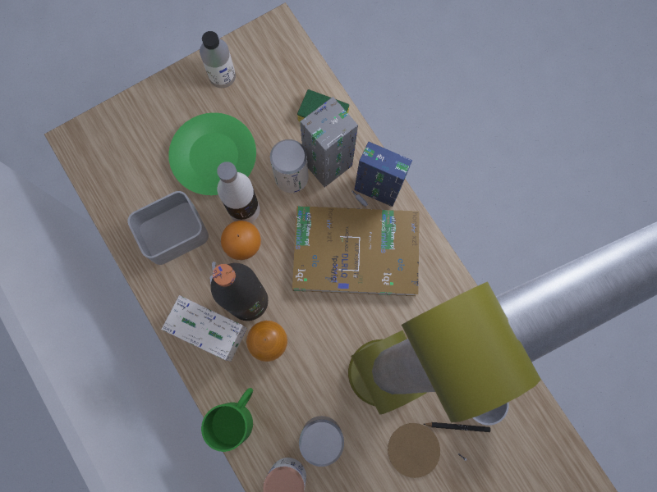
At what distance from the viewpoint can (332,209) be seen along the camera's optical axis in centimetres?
117.9

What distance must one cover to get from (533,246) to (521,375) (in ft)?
4.806

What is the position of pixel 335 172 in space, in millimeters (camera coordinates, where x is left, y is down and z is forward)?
(-13, -140, 1179)

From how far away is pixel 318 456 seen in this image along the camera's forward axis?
1.007m

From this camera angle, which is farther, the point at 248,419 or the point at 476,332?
the point at 248,419

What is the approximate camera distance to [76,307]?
117.6 cm

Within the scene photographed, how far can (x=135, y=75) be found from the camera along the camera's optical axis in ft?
6.649

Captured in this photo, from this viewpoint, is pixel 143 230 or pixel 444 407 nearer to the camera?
pixel 444 407

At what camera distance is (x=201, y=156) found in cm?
122.4

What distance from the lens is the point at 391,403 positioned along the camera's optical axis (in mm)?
917

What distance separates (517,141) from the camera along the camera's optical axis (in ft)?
6.533

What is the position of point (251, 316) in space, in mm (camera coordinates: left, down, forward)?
(137, 127, 1110)

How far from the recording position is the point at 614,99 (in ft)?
6.644

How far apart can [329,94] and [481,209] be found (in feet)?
2.806

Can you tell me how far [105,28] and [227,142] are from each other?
111.7 centimetres

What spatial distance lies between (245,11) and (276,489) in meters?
1.616

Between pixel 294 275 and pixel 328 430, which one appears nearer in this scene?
pixel 328 430
